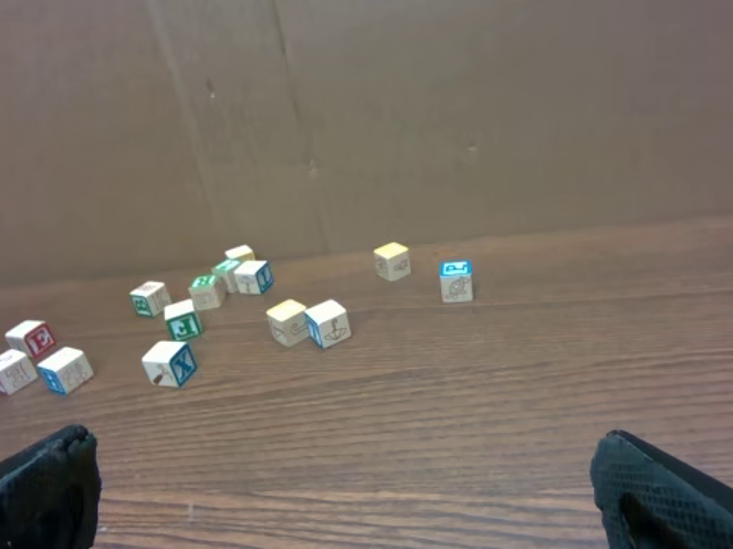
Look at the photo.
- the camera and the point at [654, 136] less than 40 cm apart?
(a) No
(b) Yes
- (a) No
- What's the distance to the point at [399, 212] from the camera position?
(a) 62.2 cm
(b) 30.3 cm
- (a) 62.2 cm
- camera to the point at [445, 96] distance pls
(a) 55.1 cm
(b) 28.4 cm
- (a) 55.1 cm
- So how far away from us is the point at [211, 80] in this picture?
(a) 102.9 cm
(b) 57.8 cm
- (b) 57.8 cm
